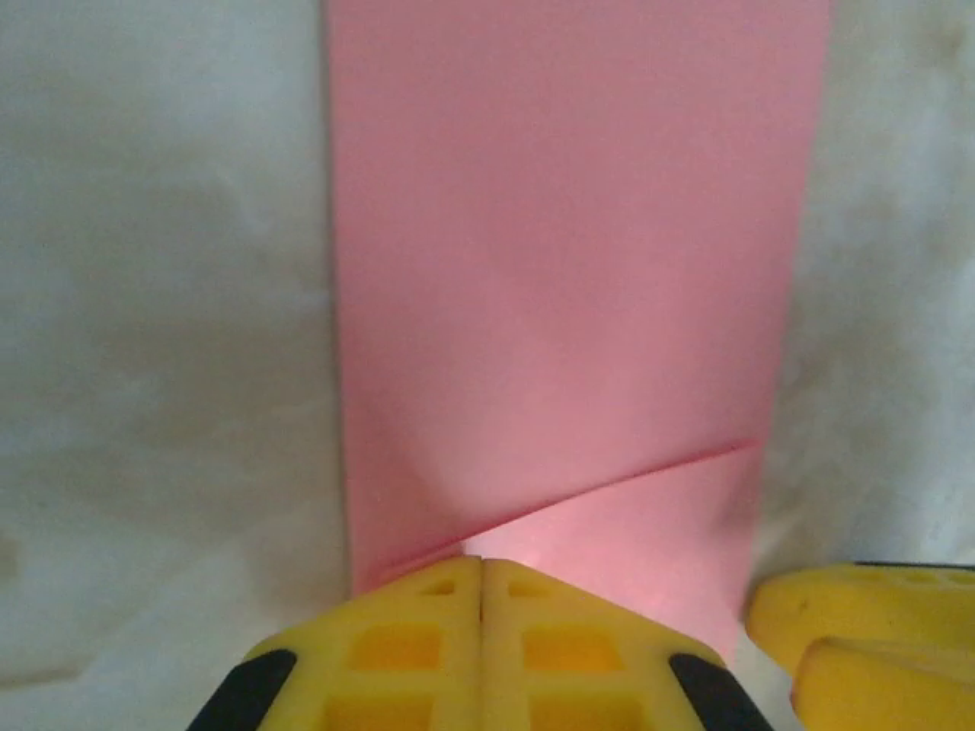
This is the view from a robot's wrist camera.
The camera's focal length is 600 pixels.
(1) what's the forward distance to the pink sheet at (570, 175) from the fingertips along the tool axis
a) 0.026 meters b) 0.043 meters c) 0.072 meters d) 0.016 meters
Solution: a
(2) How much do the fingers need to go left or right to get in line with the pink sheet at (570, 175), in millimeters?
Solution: 13 millimeters right
